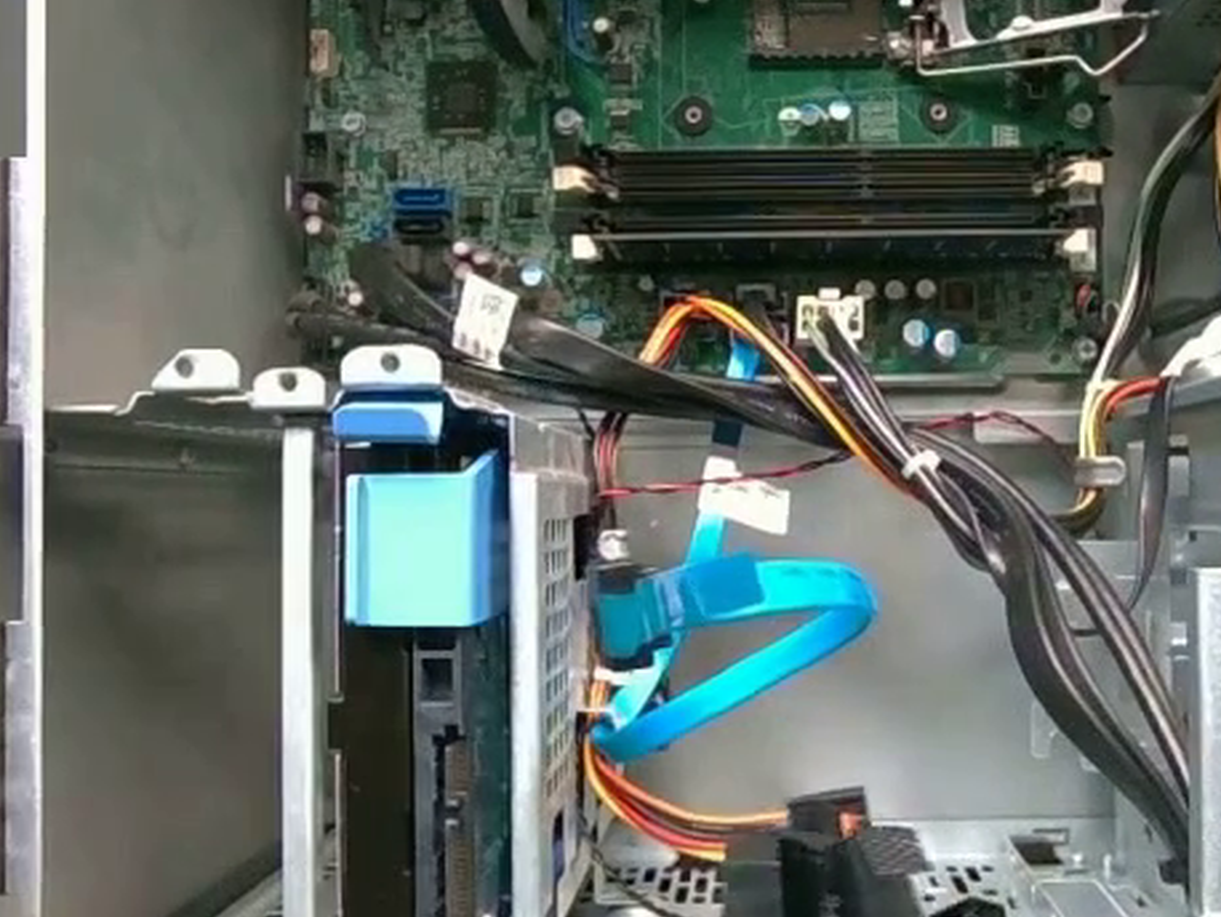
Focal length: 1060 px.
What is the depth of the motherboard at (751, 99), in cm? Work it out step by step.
Physical size ≈ 24.3 cm
Edges: (310, 99), (1102, 99)
Size in pixels = 1102 − 310 = 792 px
Distance = focal length × physical size / size in pixels = 1060 × 24.3 / 792 = 32.5 cm
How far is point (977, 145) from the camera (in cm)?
32.2
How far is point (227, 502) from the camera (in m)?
0.283
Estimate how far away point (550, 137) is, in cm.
32.4
